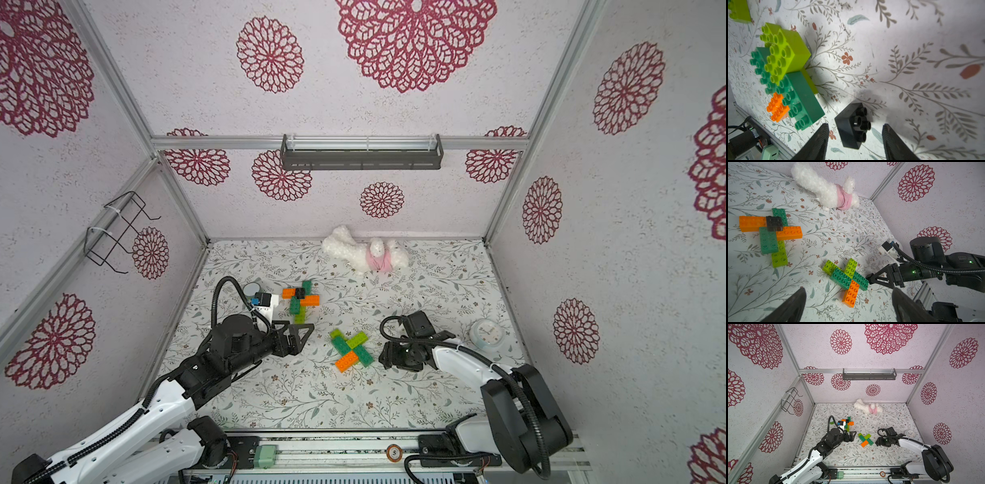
Which vertical adjustment, up or down in the camera picture, aims the jaws straight at the loose black square brick @ (x=853, y=127)? Aiming the end effector at the loose black square brick @ (x=853, y=127) requires, in the camera image, a move up.
